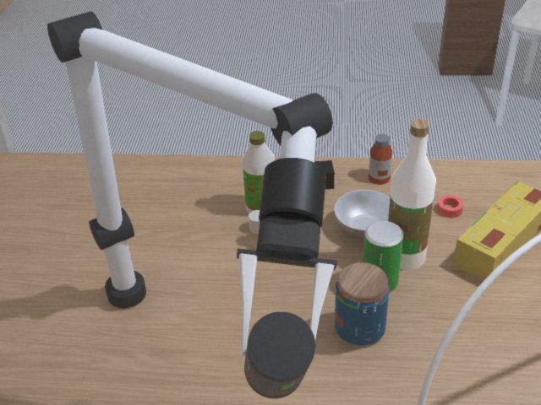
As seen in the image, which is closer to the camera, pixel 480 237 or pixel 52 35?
pixel 52 35

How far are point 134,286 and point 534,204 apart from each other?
2.506ft

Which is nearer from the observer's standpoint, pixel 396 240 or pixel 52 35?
pixel 52 35

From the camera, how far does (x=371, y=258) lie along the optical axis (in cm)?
127.7

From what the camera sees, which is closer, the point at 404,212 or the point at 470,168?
the point at 404,212

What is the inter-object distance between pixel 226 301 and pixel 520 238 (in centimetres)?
55.3

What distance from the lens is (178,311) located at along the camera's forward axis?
130.8 cm

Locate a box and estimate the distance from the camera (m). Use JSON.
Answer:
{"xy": [500, 231], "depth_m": 1.341}

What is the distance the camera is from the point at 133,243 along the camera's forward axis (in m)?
1.452

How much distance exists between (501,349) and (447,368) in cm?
10.2

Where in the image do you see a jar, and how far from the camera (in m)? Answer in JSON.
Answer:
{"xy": [361, 304], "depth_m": 1.168}

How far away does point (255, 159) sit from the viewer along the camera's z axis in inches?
55.78

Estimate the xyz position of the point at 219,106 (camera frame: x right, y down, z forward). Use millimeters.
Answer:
(-64, -119, 913)

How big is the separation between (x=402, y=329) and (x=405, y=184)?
0.249 meters

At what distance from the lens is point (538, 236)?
38.61 inches

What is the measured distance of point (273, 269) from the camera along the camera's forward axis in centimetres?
138.1

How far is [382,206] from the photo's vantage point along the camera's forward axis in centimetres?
147.5

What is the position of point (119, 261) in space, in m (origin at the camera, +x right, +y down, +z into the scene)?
(-0.260, 0.103, 1.263)

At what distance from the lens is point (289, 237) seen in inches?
31.76

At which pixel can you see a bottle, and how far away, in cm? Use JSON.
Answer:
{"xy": [278, 354], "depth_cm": 69.6}
